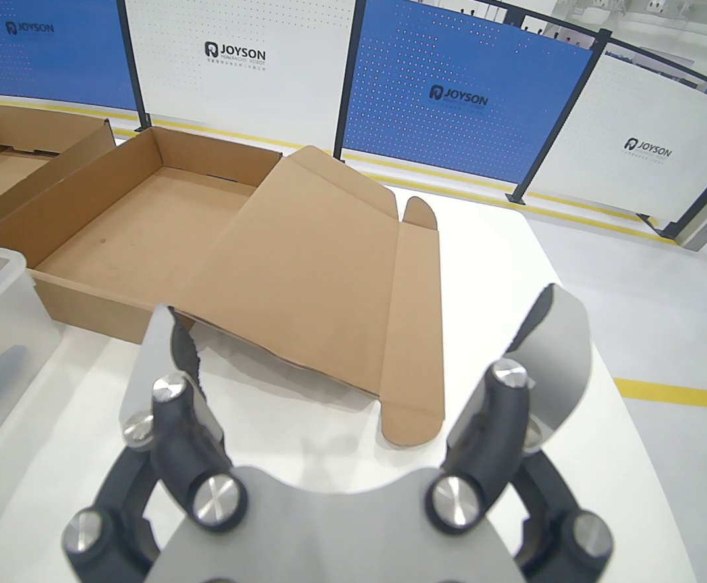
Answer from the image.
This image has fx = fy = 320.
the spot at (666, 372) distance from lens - 1487 mm
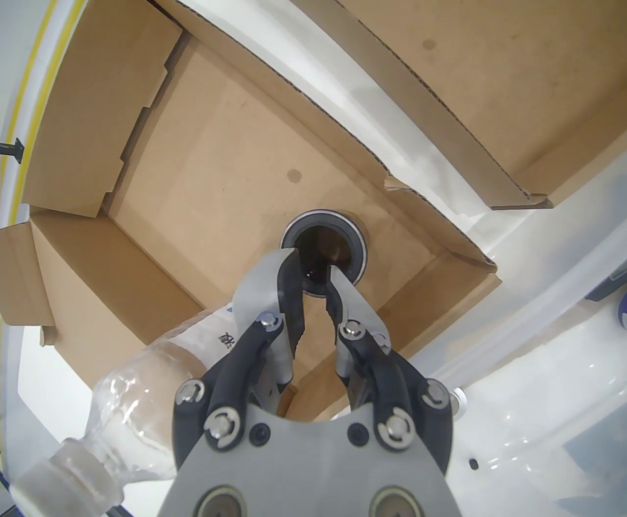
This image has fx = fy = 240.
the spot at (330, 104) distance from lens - 177 mm
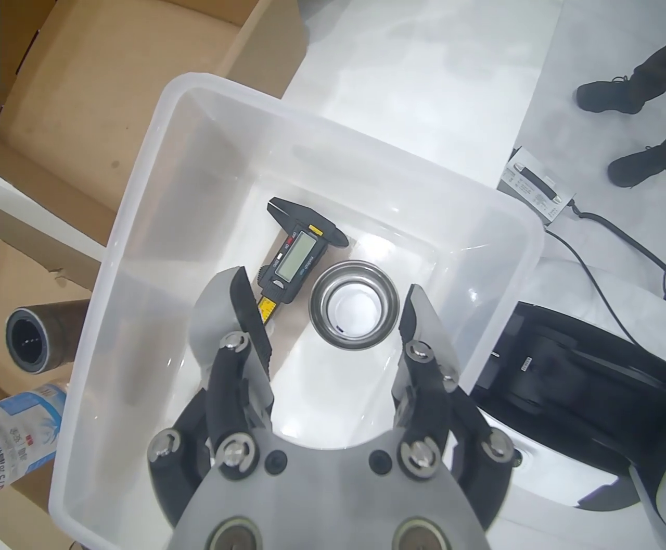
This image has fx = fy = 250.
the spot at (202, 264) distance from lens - 200 mm
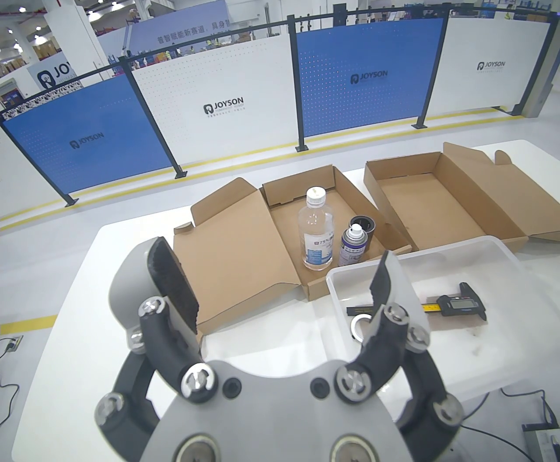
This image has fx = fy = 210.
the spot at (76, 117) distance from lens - 1892 mm
